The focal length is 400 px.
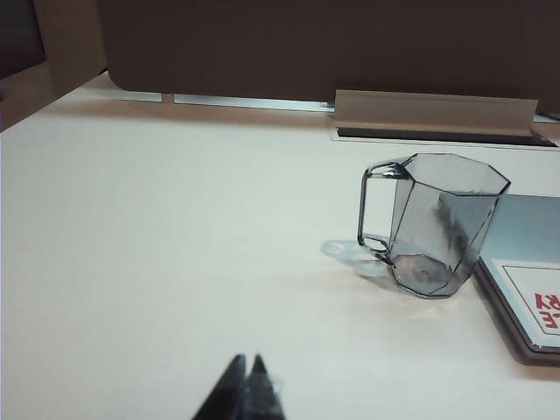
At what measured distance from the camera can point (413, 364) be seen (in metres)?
0.28

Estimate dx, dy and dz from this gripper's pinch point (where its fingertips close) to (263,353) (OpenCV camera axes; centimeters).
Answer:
(-0.7, 6.2, 18.4)

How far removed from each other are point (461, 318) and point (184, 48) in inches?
24.80

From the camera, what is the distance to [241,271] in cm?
35.3

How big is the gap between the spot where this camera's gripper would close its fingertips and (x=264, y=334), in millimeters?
206

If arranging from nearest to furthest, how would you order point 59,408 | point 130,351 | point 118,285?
point 59,408
point 130,351
point 118,285

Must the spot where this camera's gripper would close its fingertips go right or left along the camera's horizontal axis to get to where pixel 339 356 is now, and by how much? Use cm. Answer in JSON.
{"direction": "right", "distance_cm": 4.6}

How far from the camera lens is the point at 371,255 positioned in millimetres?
383

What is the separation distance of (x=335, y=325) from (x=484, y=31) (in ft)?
2.05

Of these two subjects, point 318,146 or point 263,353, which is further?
point 318,146

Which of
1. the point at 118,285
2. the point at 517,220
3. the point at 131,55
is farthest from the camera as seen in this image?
the point at 131,55

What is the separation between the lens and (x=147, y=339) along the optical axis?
0.936ft

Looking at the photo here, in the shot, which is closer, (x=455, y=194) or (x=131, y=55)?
(x=455, y=194)

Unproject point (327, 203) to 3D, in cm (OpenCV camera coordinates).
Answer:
(4.7, -0.9, 46.7)

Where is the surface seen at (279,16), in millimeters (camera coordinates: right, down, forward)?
(-13, -331, 677)

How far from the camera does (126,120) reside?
2.221 feet

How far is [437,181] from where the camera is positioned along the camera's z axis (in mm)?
346

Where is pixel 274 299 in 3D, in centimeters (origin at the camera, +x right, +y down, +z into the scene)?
(-1.1, 7.3, 32.5)

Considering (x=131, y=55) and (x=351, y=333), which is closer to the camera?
(x=351, y=333)

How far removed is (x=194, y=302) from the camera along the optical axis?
0.32 metres

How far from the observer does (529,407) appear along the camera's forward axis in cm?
25.3

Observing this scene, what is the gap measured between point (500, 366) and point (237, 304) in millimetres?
197

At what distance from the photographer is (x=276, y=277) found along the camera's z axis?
0.35m

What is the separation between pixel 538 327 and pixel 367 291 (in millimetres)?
125

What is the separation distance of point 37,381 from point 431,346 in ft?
0.88

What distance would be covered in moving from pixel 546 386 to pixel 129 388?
0.27 m

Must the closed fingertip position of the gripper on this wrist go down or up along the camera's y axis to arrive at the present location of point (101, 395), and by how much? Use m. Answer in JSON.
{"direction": "down", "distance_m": 0.076}
